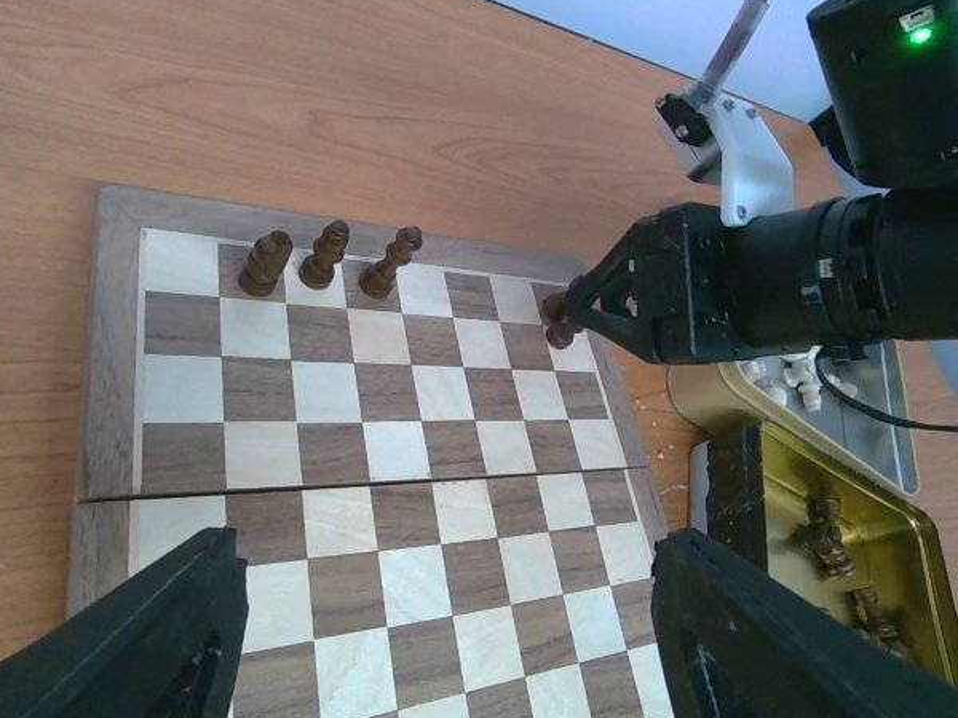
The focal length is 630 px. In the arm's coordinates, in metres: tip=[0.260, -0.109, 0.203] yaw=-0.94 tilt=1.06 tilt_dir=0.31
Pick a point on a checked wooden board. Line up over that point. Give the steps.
Checked wooden board: pixel (427, 476)
Going straight down, the gripper lands at: (228, 653)
Gap right in the image ≈ 0.077 m
Gap up in the image ≈ 0.077 m
Image right, in the arm's axes = (cos(yaw), sin(yaw)) = (cos(-0.94), sin(-0.94)) = (0.590, -0.808)
Image up, in the arm's axes = (-sin(yaw), cos(yaw)) = (0.808, 0.590)
Move = gap right × image right + gap up × image up = 0.077 × (0.590, -0.808) + 0.077 × (0.808, 0.590) = (0.108, -0.017) m
Goal = tip + move = (0.260, -0.109) + (0.108, -0.017) = (0.368, -0.126) m
Length of the move = √(0.108² + (-0.017)²) = 0.109 m
Lined up before the move (within 0.02 m)? 0.109 ≥ 0.02, so no
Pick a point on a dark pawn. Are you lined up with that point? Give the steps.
Dark pawn: pixel (328, 248)
Going straight down, the gripper lands at: (228, 653)
Gap right in the image ≈ 0.010 m
Gap up in the image ≈ 0.165 m
Image right, in the arm's axes = (cos(yaw), sin(yaw)) = (cos(-0.94), sin(-0.94)) = (0.590, -0.808)
Image up, in the arm's axes = (-sin(yaw), cos(yaw)) = (0.808, 0.590)
Move = gap right × image right + gap up × image up = 0.010 × (0.590, -0.808) + 0.165 × (0.808, 0.590) = (0.139, 0.089) m
Goal = tip + move = (0.260, -0.109) + (0.139, 0.089) = (0.399, -0.020) m
Length of the move = √(0.139² + 0.089²) = 0.165 m
Lined up (within 0.02 m)? 0.165 ≥ 0.02, so no
